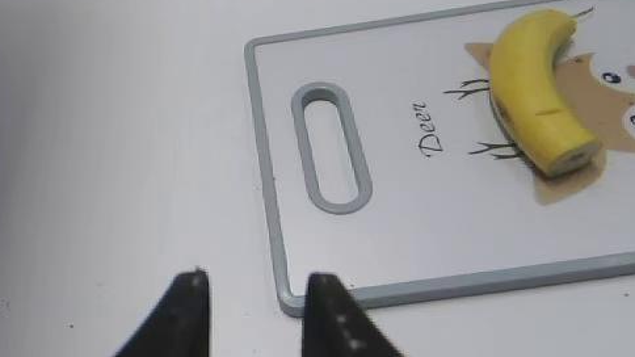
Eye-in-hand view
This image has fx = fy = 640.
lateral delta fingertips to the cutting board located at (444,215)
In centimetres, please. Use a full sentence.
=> I need to move sideways to line up with the cutting board located at (444,215), and the move is 11 centimetres right.
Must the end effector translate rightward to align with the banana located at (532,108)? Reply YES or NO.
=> YES
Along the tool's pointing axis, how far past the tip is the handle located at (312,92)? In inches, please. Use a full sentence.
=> The forward distance from the fingertips along the approach axis to the handle located at (312,92) is 13 inches.
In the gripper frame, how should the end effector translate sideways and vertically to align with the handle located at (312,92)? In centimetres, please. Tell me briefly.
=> Move 4 centimetres right and 5 centimetres down.
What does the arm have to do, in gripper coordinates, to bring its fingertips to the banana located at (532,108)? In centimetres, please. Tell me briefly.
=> Move 17 centimetres right, 4 centimetres down and 27 centimetres forward.
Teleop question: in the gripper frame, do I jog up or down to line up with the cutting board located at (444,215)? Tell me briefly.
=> Move down.
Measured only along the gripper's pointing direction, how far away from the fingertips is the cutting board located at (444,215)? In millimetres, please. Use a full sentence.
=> The forward distance from the fingertips along the approach axis to the cutting board located at (444,215) is 240 millimetres.
